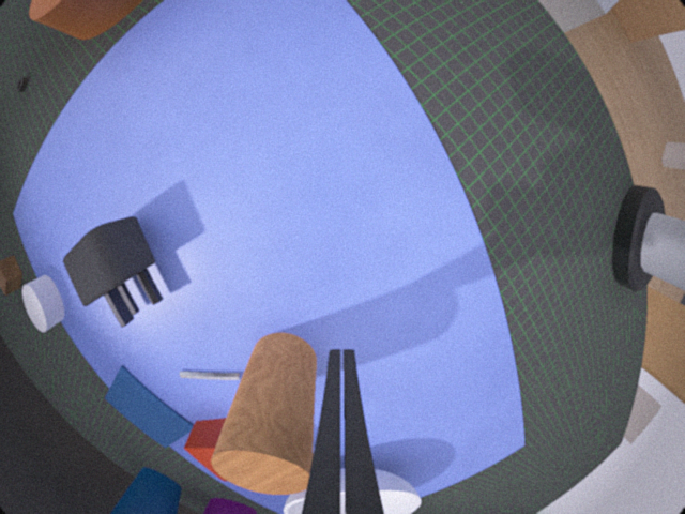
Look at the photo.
Operator: Which is closest to the camera between the cylinder at <271, 419> and pixel <582, 308>? Reply in plain English.
Robot: That's the cylinder at <271, 419>.
Operator: Depth reading at pixel <536, 144>? Reply in plain English.
Robot: 10.7 cm or so.
Operator: Out of the tile at <146, 409> and pixel <475, 453>, which is closer in? Reply in plain English.
Robot: The tile at <146, 409> is in front.
